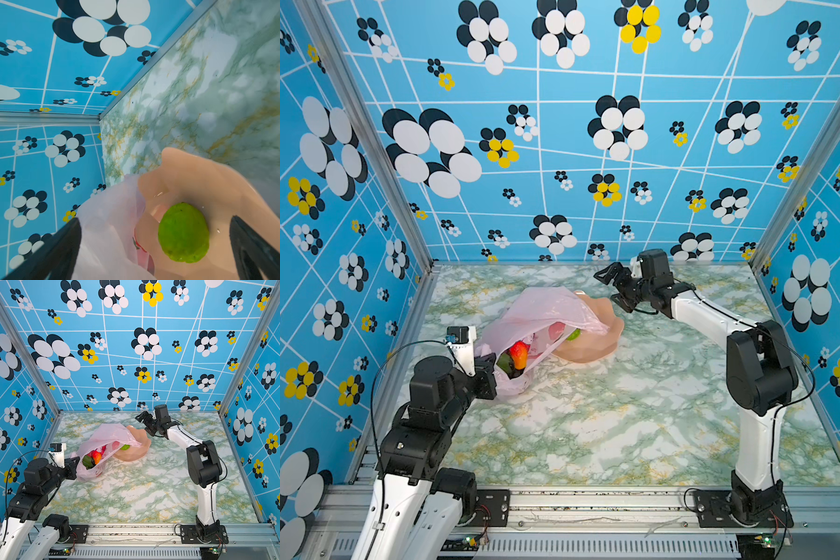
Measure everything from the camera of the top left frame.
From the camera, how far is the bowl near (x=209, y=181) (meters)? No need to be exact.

0.21

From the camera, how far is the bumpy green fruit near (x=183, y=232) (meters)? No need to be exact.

0.20

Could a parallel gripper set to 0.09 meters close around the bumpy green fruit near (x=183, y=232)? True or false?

true

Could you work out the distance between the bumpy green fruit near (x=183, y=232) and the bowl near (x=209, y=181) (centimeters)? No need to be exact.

7

